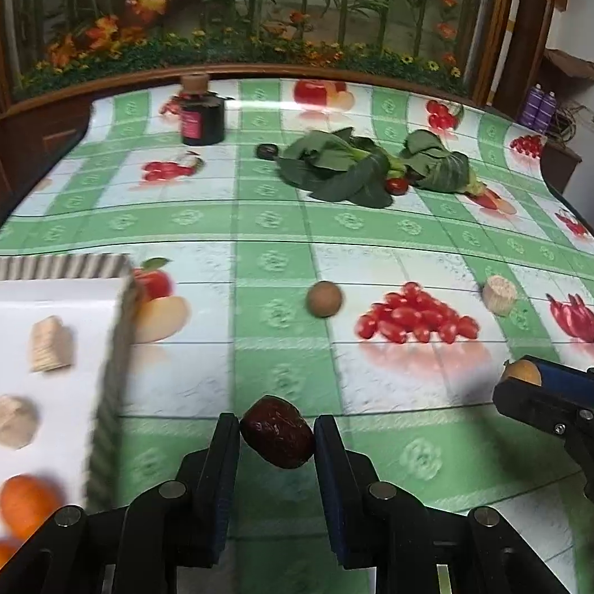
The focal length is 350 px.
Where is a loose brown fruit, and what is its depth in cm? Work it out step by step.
Pixel: (325, 299)
Opposite edges: (305, 299), (344, 299)
Size in the image = 344 − 305 = 39 px
Actual size ≈ 2.3 cm
Depth = focal length × actual size / size in the image = 350 × 2.3 / 39 = 20.6 cm
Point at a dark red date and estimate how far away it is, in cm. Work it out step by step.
Pixel: (278, 432)
Opposite edges: (251, 407), (308, 459)
Size in the image = √((308 − 251)² + (459 − 407)²) = 77 px
Actual size ≈ 2.7 cm
Depth = focal length × actual size / size in the image = 350 × 2.7 / 77 = 12.3 cm
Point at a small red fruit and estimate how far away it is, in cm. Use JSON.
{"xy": [396, 186], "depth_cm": 31.3}
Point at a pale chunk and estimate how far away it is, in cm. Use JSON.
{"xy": [500, 295], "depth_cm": 21.6}
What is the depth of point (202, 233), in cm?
25.6
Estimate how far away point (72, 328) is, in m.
0.189
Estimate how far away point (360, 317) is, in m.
0.215
